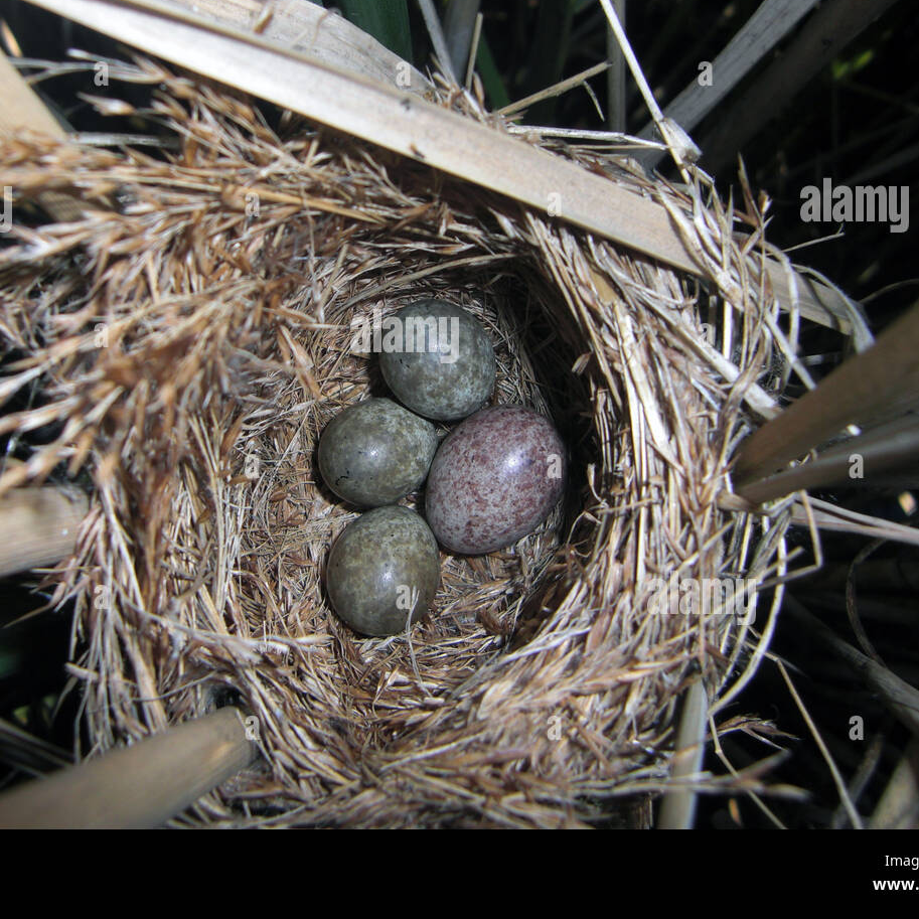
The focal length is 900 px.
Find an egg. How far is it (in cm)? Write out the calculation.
Pixel: (494, 479)
Endpoints: (443, 546), (543, 417)
Span in the image = √((543 − 443)² + (546 − 417)²) = 163 px
True span ≈ 2.2 cm
Depth = focal length × true span ÷ span in the image = 900 × 2.2 ÷ 163 = 12.1 cm
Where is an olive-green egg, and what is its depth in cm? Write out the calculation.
Pixel: (384, 571)
Endpoints: (363, 632), (404, 506)
Span in the image = √((404 − 363)² + (632 − 506)²) = 133 px
True span ≈ 1.8 cm
Depth = focal length × true span ÷ span in the image = 900 × 1.8 ÷ 133 = 12.2 cm
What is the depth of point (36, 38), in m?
0.129
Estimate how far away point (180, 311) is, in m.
0.094
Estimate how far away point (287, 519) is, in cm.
13.2
